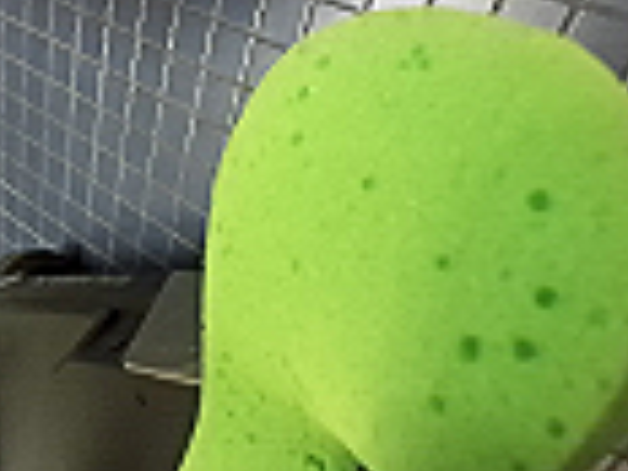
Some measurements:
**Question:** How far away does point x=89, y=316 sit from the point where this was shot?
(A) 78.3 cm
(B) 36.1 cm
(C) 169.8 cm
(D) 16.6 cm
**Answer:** B

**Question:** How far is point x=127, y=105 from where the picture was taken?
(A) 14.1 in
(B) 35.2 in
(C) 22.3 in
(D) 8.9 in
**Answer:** C

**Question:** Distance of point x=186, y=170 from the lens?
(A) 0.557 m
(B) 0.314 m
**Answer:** A

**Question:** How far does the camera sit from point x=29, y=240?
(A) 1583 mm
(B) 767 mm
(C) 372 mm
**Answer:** B

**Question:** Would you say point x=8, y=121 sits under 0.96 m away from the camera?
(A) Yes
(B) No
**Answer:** A

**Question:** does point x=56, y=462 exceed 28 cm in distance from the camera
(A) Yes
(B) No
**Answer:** A

